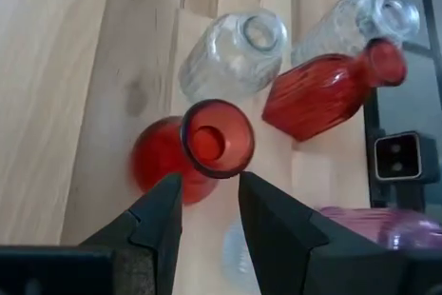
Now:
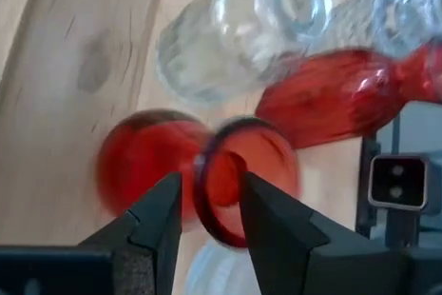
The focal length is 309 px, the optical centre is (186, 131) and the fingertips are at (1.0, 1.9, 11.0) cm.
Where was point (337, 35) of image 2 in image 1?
[318, 46]
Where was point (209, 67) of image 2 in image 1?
[212, 85]
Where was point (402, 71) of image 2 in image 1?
[358, 67]
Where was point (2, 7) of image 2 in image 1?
[80, 70]
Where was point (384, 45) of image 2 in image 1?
[350, 48]
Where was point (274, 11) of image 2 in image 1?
[246, 43]
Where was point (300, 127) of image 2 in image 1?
[297, 121]
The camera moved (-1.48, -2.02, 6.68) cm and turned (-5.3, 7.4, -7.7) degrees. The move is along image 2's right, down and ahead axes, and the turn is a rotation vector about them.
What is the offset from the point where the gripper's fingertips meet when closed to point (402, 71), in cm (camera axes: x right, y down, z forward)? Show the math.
Match in image 1: (358, 67)
Lens distortion: small
Without the rotation = (358, 67) rotated by (5.3, -7.4, 7.7) degrees = (320, 62)
Shift in x = 320 − 402 = -82 px
Pixels from centre = 320 − 186 = 134 px
Depth = (focal length × move right − pixels from centre × move ahead) / shift = (309 × (-1.48) − 134 × 6.68) / (-82) = (-457.32 − 895.12) / (-82) = -1352.44 / (-82) = 16.5 cm
Right of the camera ≈ 11.7 cm
Down from the camera ≈ -3.2 cm
From the fingertips = (right, down, depth) − fingertips = (11.7, -3.2, 16.5) − (1.0, 1.9, 11.0) = (10.7, -5.1, 5.5) cm
If I closed now, would that point be between the fingertips? no
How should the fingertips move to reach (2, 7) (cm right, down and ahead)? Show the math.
Match in image 1: (80, 70)
Lens distortion: small
Without the rotation = (80, 70) rotated by (5.3, -7.4, 7.7) degrees = (42, 18)
Shift in x = 42 − 2 = 40 px
Pixels from centre = 42 − 186 = -144 px
Depth = (focal length × move right − pixels from centre × move ahead) / shift = (309 × (-1.48) − (-144) × 6.68) / 40 = (-457.32 − (-961.92)) / 40 = 504.6 / 40 = 12.6 cm
Right of the camera = (x − centre x) × depth / focal length = (2 − 186) × 12.6 / 309 = -7.5 cm
Down from the camera = (y − centre y) × depth / focal length = (7 − 131) × 12.6 / 309 = -5.1 cm
From the fingertips = (right, down, depth) − fingertips = (-7.5, -5.1, 12.6) − (1.0, 1.9, 11.0) = (-8.5, -7.0, 1.6) cm
If I closed now, would that point be between the fingertips? no
